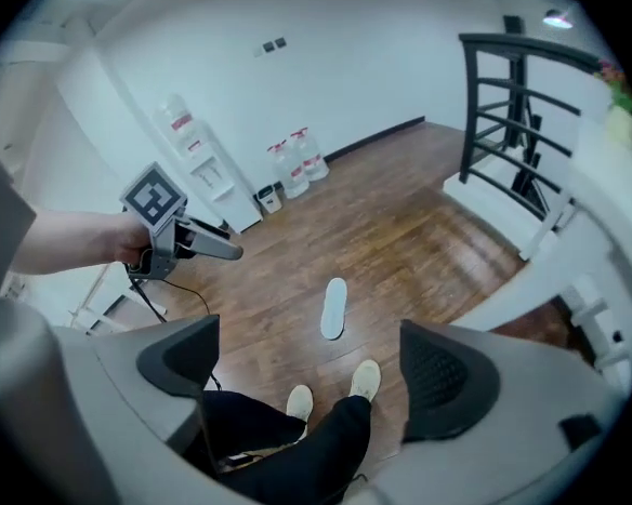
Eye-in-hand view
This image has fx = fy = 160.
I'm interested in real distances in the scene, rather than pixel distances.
How far is the spot at 262,214 away from the spot at 456,197?
Answer: About 1760 mm
Is distance camera to the spot at 272,294 smaller than 600 mm?
Answer: No
depth from camera for the spot at 456,197
Answer: About 955 mm
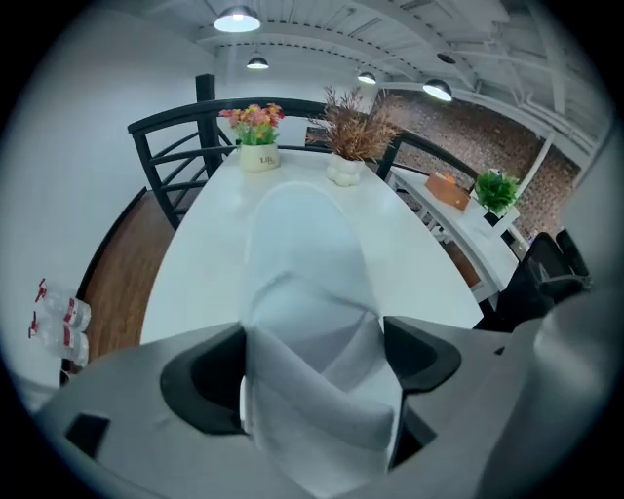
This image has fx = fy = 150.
How far is the spot at 288,114 away from the spot at 414,141?
Answer: About 807 mm
Is distance camera to the spot at 360,185 smaller than 190 mm?
Answer: No
depth from camera for the spot at 435,257
Answer: About 296 mm
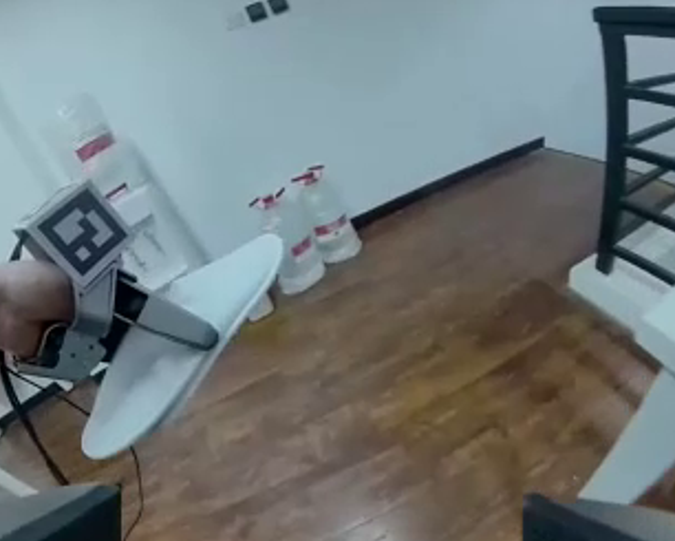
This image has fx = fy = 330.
How far is the spot at 29,237 away from the spot at 362,250?
Answer: About 1929 mm
Is distance camera to the spot at 360,217 smaller than 5000 mm?
Answer: Yes
depth from camera for the spot at 157,71
Answer: About 1566 mm
